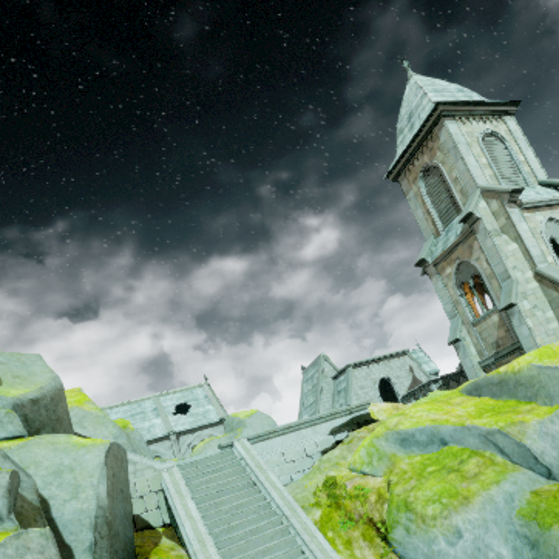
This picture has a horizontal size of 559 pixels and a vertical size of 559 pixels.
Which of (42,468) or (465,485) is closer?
(42,468)

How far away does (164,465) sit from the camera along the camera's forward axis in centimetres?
1542

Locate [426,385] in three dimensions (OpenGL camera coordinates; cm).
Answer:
(908, -663, -2933)

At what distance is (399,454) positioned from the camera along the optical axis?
1513cm

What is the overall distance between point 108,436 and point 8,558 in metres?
16.9

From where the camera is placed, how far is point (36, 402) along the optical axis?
12844 millimetres

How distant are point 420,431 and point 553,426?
383 cm

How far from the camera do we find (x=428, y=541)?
11.5m

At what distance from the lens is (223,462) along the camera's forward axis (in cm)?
1588

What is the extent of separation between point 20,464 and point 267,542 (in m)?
6.27

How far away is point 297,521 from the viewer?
12455 mm

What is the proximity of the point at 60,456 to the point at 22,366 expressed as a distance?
4.57m

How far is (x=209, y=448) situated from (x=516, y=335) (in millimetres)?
15849

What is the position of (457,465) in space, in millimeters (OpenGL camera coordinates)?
(5164, -5423, -13486)

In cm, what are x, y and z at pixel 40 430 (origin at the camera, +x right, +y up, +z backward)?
(-619, -400, -1271)

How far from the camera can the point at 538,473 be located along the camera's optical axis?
41.5 ft

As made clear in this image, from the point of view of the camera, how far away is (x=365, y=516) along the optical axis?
1304 centimetres

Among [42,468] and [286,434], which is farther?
[286,434]

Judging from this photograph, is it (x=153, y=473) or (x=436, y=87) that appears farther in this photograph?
(x=436, y=87)

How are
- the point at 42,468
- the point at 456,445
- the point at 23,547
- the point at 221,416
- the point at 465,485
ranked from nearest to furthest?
the point at 23,547 < the point at 42,468 < the point at 465,485 < the point at 456,445 < the point at 221,416

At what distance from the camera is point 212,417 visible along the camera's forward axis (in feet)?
175

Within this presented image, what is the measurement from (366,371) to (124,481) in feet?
105

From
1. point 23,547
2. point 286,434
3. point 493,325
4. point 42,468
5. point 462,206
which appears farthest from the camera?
point 462,206
